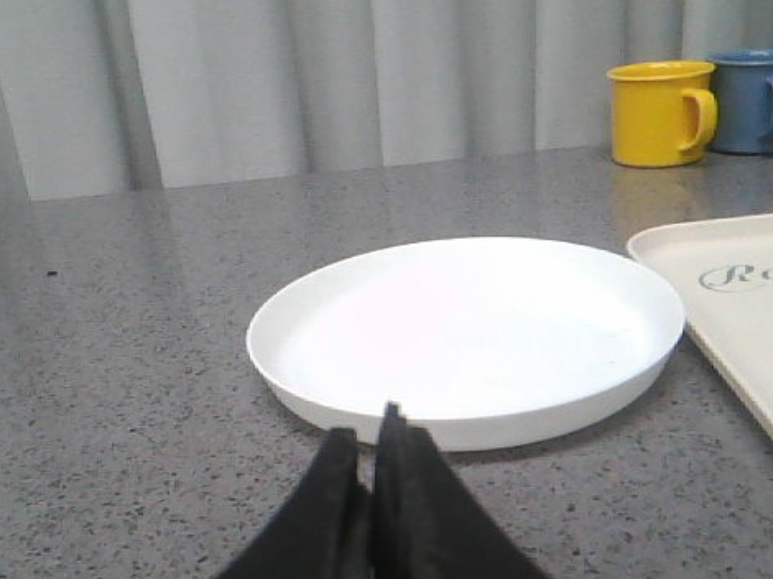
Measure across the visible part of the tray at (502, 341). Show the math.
Actual size ≈ 17.1 cm
Opposite edges: (247, 343), (675, 343)
Size in pixels = 675 - 247 = 428 px
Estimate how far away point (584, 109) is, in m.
0.70
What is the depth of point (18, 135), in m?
0.69
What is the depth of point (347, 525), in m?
0.09
